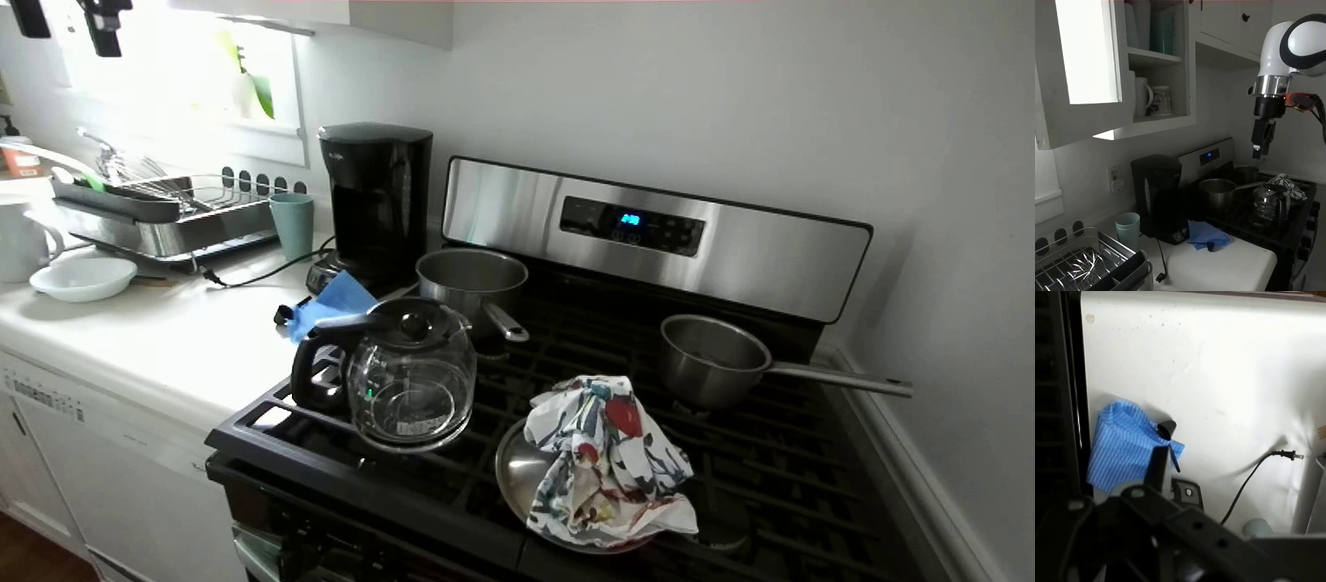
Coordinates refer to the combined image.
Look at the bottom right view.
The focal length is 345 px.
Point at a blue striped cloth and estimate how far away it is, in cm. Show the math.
Location: (1121, 447)
Endpoints: (1095, 487), (1152, 421)
Span in the image = sqrt((1152 - 1095)^2 + (487 - 421)^2) = 87 px
Real span ≈ 14.9 cm
Depth = focal length * real span / span in the image = 345 * 14.9 / 87 = 59.1 cm
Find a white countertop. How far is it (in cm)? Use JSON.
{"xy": [1234, 367], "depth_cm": 54.9}
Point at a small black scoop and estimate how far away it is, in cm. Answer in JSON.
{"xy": [1166, 429], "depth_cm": 55.6}
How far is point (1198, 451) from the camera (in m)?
0.608
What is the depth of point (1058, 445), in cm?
52.9
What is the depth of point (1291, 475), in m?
0.663
